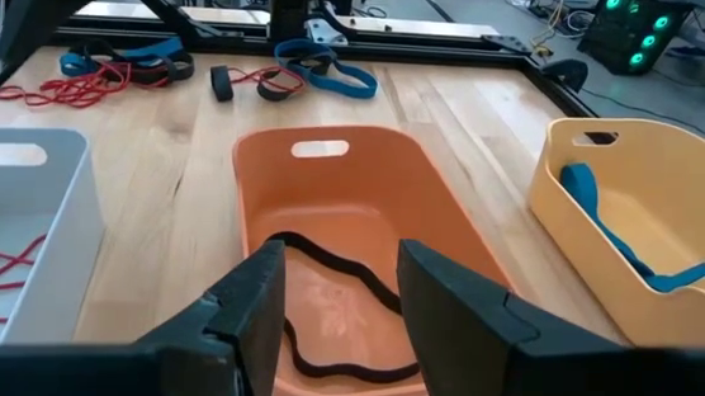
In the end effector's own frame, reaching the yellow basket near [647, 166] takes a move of 31.9 cm right, 5.9 cm down and 27.5 cm forward.
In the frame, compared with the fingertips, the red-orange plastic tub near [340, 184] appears higher.
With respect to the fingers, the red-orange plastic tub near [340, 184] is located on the right.
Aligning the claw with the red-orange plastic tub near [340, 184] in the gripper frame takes 2.5 cm right and 6.4 cm down.
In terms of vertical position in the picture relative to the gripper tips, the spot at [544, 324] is further down.
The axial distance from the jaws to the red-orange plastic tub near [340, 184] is 23.9 cm.
